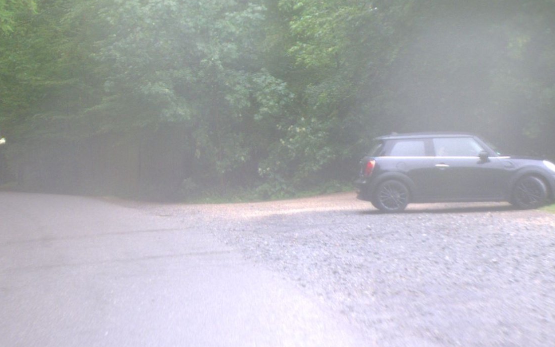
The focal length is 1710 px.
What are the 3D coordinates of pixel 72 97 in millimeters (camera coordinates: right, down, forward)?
(-6810, -2486, 56601)

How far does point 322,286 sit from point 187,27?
85.9 feet

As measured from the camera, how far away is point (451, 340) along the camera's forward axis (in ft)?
39.9

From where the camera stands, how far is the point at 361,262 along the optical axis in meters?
19.9

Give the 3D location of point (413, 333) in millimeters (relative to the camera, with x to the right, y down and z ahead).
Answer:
(1016, 1189, 12797)

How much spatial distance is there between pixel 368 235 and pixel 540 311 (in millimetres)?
11246

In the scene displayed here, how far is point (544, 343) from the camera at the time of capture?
1197 centimetres

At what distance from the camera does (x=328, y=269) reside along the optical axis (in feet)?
62.4

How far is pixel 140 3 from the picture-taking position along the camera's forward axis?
41841 mm

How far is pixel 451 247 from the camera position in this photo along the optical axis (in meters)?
20.9

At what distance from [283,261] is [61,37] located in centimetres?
3535

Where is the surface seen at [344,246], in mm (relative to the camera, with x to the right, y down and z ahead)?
(906, 971, 23046)

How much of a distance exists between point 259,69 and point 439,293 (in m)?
29.2

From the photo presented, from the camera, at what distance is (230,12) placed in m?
42.1

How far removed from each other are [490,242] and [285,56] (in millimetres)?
22744

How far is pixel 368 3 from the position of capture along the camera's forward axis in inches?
1717

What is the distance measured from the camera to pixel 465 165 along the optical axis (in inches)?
1198

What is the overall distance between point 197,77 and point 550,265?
24.8m
